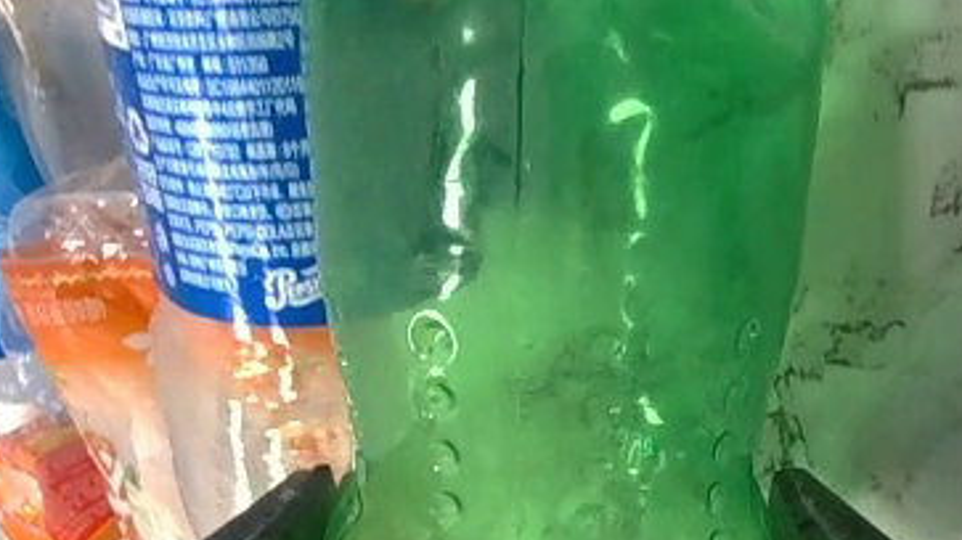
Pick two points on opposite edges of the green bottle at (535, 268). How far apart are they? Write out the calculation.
Actual size: about 5.5 cm
Edges: (321, 268), (796, 268)
Size in the image = 796 - 321 = 475 px
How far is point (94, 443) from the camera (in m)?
0.247
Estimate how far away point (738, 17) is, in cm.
10.6
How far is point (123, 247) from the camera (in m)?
0.218
